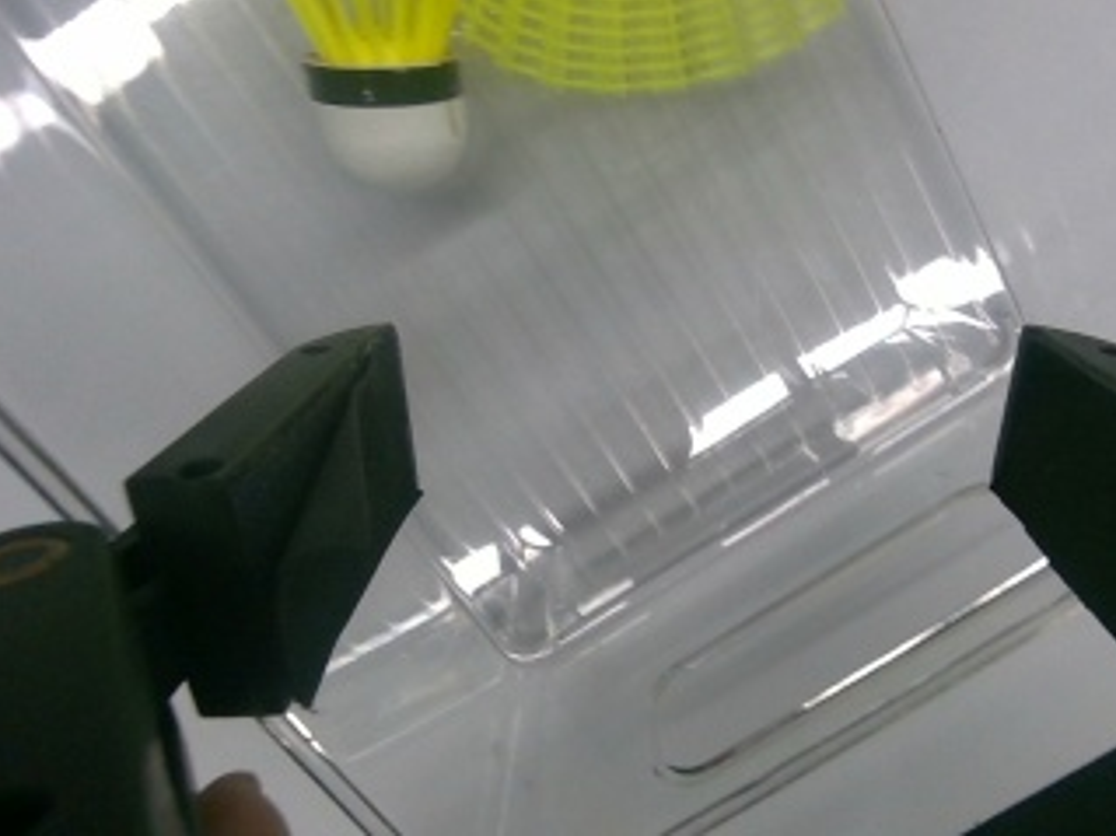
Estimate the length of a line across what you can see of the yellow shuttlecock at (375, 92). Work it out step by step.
True size ≈ 2.4 cm
Opposite edges: (313, 92), (460, 92)
Size in the image = 460 - 313 = 147 px
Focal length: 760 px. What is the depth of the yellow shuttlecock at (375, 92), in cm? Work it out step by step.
Depth = focal length * true size / size in the image = 760 * 2.4 / 147 = 12.4 cm
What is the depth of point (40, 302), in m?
0.16
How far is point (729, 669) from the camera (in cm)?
20.5
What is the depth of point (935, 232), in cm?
17.9
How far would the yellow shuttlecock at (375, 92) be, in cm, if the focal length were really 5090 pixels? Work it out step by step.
Depth = focal length * true size / size in the image = 5090 * 2.4 / 147 = 83.1 cm
